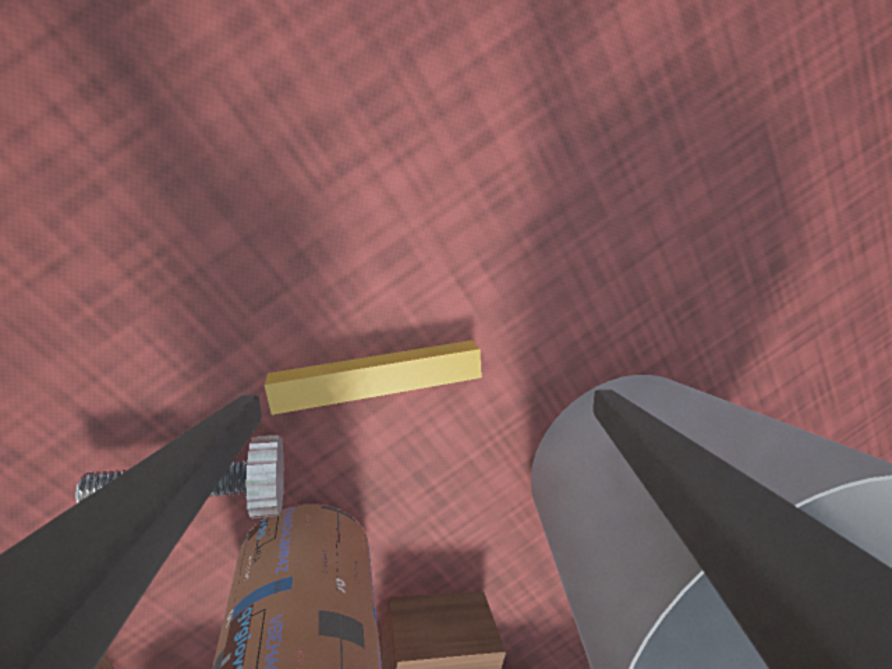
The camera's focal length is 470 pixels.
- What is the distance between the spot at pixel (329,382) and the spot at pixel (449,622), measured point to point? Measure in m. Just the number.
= 0.132
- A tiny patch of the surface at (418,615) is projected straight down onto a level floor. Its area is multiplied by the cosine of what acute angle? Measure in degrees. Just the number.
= 90
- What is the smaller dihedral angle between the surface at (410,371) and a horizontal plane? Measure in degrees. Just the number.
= 0
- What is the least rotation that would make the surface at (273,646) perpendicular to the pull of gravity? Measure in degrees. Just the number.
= 90
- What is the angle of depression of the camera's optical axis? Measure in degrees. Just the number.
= 66
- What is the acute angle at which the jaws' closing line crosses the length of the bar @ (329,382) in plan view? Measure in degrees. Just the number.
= 5
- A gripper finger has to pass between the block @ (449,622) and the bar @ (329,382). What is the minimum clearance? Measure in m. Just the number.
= 0.112
